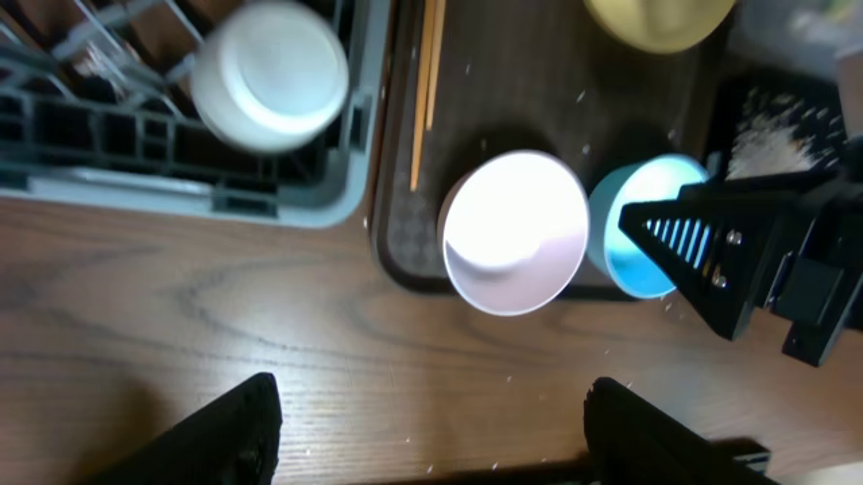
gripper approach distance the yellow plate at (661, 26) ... 34.9 cm
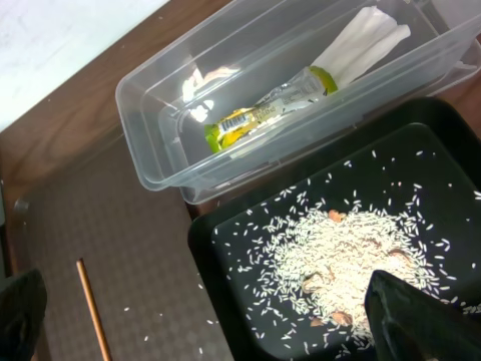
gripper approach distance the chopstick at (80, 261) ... 29.4 cm
